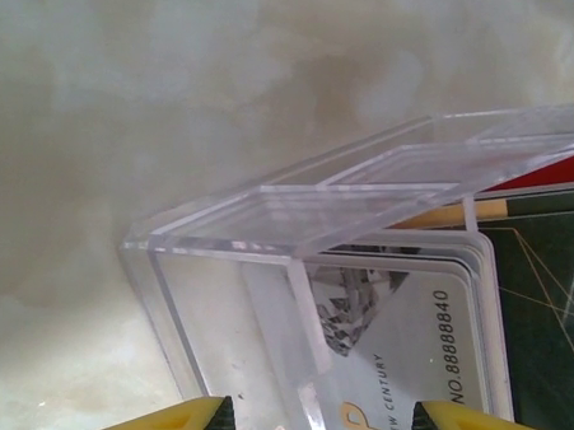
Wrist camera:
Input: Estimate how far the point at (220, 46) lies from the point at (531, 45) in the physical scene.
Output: 0.110 m
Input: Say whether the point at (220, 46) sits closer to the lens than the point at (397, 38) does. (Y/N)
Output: Y
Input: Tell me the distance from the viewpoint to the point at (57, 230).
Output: 0.105 m
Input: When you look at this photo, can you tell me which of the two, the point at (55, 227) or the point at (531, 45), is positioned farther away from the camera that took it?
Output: the point at (531, 45)
